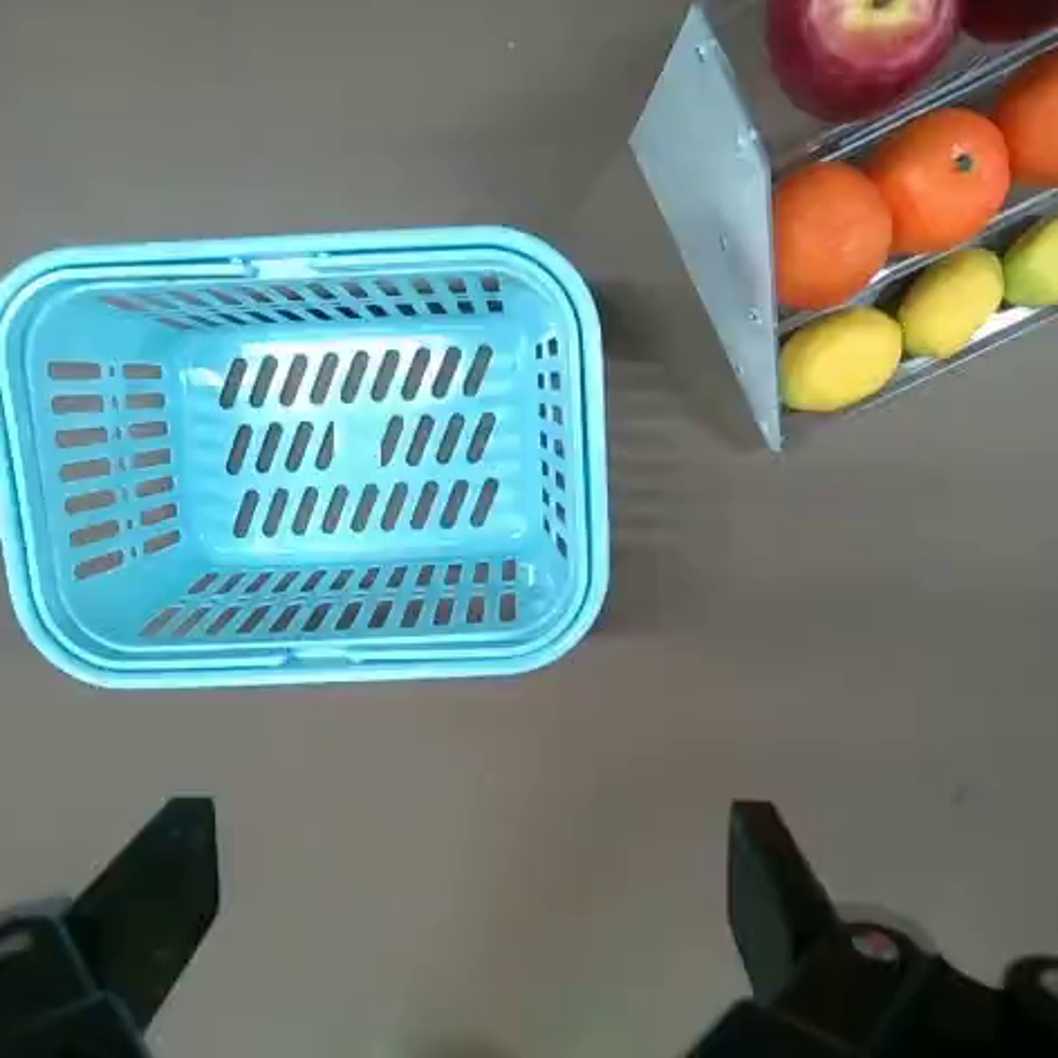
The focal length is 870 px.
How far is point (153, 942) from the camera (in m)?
0.119
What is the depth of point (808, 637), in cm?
64.8
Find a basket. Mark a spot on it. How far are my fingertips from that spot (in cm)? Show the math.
Where the fingertips would meet: at (477, 814), depth ≈ 15.6 cm
Basket: at (563, 431), depth ≈ 48.6 cm
Forward = object depth − fingertip depth = 48.6 − 15.6 = 33.0 cm
Right of the fingertips ≈ 3.0 cm
Down from the fingertips ≈ -10.7 cm
Straight-line distance = √(forward² + right² + down²) = √(33.0² + 3.0² + (-10.7)²) = 34.8 cm
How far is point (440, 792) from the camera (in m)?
0.669
